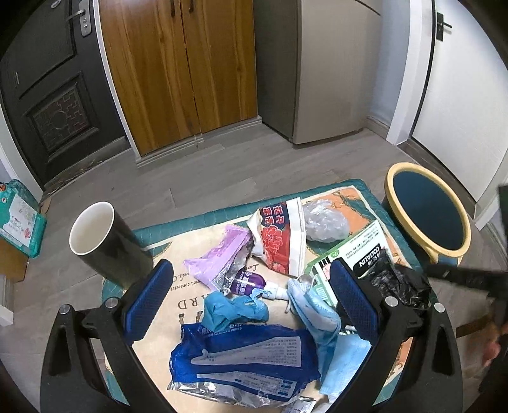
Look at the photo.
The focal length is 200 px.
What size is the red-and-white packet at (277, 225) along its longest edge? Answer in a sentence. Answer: The span of the red-and-white packet at (277, 225) along its longest direction is 0.092 m.
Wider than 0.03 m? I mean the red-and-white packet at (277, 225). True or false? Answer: True
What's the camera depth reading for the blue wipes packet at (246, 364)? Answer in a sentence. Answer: The picture puts the blue wipes packet at (246, 364) at a depth of 0.151 m.
